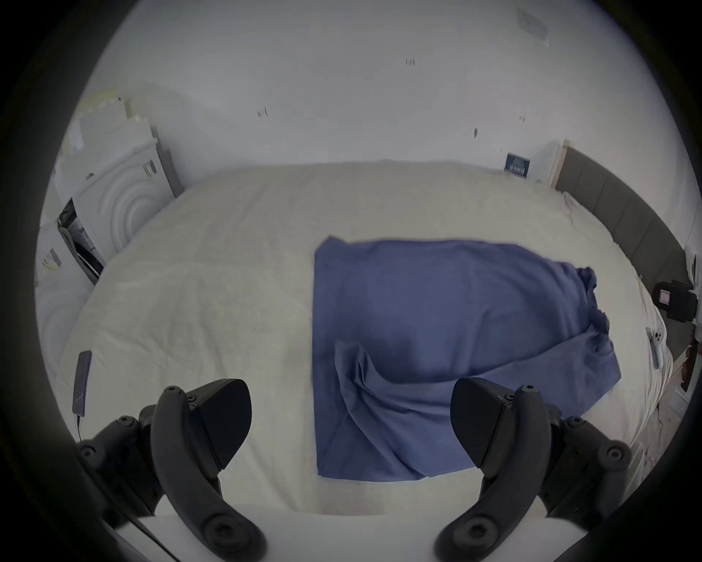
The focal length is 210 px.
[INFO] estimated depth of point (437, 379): 8.5 inches
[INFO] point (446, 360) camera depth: 9.1 inches
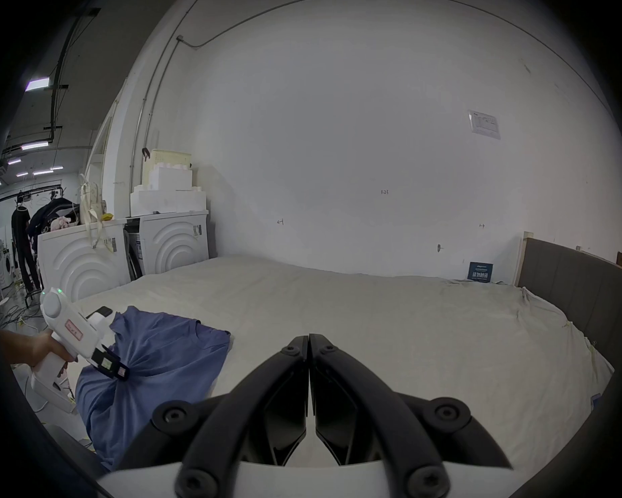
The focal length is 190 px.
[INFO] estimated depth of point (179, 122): 58.3 inches
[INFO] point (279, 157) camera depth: 45.8 inches
